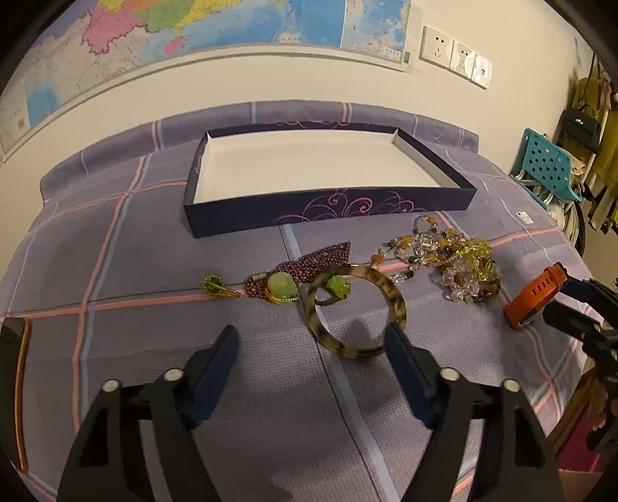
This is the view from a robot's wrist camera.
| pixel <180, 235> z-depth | 7 inches |
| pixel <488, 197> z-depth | 11 inches |
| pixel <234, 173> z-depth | 9 inches |
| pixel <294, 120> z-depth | 14 inches |
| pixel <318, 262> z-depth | 6 inches |
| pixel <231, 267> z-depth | 6 inches |
